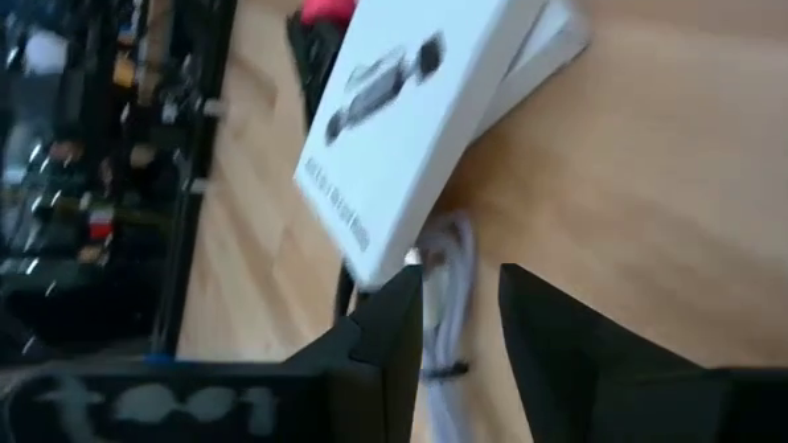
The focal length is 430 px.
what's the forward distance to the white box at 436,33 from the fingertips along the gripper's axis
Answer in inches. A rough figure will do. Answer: Along the tool axis, the white box at 436,33 sits beyond the tool tip by 2 in.
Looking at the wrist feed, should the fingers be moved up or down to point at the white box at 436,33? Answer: In my own camera frame, to point at the white box at 436,33 I have to go up.
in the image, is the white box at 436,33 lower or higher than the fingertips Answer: In the image, the white box at 436,33 appears higher than the fingertips.
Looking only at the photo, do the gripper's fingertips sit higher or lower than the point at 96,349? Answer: In the photo, the gripper's fingertips appear higher than the point at 96,349.
